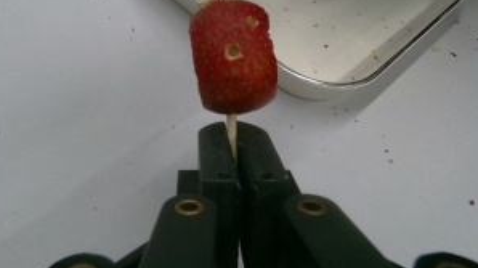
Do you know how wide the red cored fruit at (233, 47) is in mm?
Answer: 19 millimetres, roughly.
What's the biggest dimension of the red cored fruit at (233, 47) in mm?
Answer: Roughly 28 millimetres at its longest.
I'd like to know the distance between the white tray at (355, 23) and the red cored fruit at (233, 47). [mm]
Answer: ~136 millimetres
